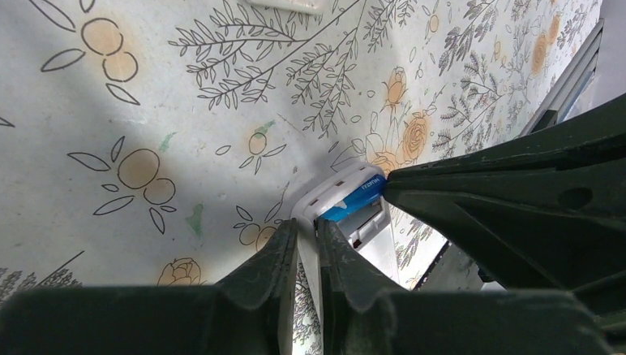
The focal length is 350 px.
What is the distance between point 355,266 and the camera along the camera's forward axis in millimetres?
90

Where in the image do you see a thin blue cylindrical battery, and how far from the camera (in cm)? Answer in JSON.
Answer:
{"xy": [359, 196], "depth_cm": 16.1}

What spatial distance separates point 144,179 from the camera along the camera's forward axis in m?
0.107

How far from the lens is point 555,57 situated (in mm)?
373

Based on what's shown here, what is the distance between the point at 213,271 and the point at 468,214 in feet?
0.332

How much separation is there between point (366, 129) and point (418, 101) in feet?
0.161

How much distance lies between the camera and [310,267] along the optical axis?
0.159 metres

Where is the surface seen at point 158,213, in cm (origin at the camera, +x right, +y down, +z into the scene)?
(-5.0, 1.2, 11.2)

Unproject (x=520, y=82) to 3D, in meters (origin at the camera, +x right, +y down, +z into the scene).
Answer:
(0.190, -0.087, 0.317)

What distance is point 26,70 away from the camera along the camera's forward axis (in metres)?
0.082

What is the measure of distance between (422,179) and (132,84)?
113 millimetres

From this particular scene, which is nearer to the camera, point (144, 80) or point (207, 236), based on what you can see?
point (144, 80)

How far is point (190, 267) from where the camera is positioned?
0.411ft

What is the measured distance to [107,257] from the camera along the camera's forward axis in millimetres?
104

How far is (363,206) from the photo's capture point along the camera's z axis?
6.55 inches

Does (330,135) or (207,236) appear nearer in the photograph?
(207,236)

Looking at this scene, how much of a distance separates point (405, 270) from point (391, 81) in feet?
0.437

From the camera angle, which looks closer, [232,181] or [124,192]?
[124,192]
